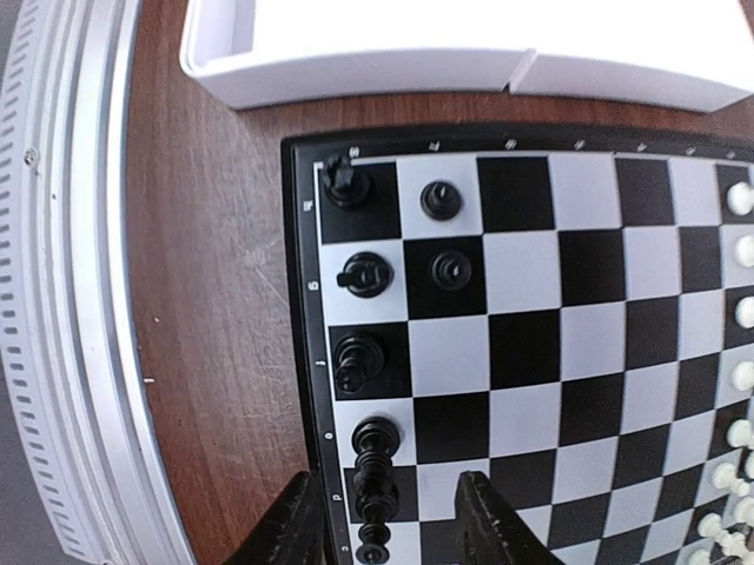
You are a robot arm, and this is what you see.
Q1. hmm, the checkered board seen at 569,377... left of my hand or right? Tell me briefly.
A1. Should be right.

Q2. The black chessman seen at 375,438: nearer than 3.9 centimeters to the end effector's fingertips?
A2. no

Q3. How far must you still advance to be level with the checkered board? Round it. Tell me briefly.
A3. 6 centimeters or so.

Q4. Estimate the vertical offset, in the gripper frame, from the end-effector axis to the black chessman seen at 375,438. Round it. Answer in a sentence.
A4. Move the gripper 3 centimeters down.

